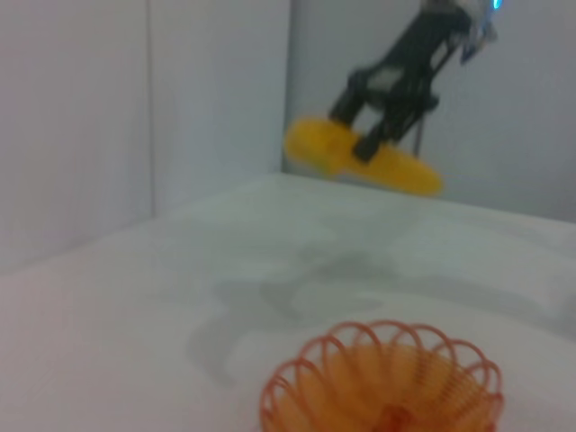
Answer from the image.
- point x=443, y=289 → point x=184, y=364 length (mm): 285
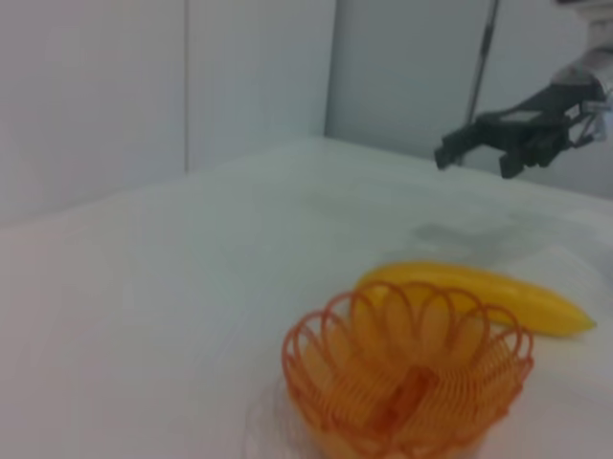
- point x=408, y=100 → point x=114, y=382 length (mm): 753
